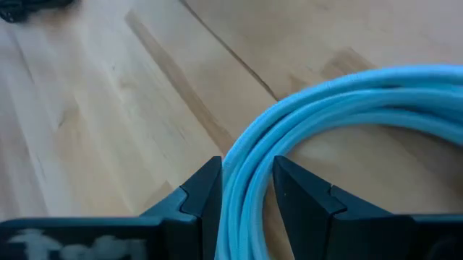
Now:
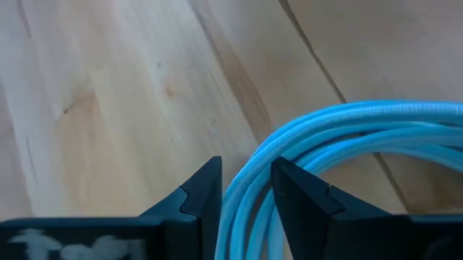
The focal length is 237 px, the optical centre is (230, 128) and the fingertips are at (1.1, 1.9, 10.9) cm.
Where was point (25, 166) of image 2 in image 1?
[38, 175]
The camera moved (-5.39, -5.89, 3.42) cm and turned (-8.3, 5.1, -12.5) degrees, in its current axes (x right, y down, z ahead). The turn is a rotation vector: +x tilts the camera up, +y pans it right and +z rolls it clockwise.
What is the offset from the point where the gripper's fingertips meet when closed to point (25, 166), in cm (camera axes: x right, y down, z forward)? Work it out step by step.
Match in image 1: (38, 175)
Lens distortion: small
Without the rotation = (38, 175) rotated by (8.3, -5.1, 12.5) degrees = (-1, 95)
Disparity in y = 95 - 166 = -71 px
Pixels from centre = 95 - 128 = -33 px
Depth = (focal length * move down - pixels from centre * move ahead) / disparity = (237 * (-5.89) - (-33) * 3.42) / (-71) = (-1395.93 - (-112.86)) / (-71) = -1283.07 / (-71) = 18.1 cm
Right of the camera: about -15.9 cm
Down from the camera: about 3.0 cm
From the fingertips = (right, down, depth) - fingertips = (-15.9, 3.0, 18.1) - (1.1, 1.9, 10.9) = (-17.0, 1.1, 7.2) cm
Is that point where the fingertips would close? no
